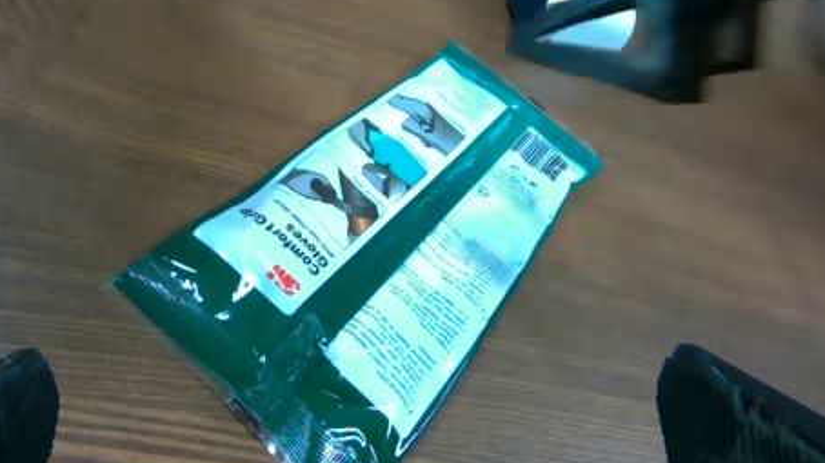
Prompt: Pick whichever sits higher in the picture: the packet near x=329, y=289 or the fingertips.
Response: The packet near x=329, y=289

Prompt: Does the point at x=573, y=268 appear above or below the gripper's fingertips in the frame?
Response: Above

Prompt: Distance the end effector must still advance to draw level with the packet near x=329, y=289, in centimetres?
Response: 14.8 centimetres

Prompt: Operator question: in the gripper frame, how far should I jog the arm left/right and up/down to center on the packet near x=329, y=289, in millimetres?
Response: Left: 14 millimetres and down: 95 millimetres

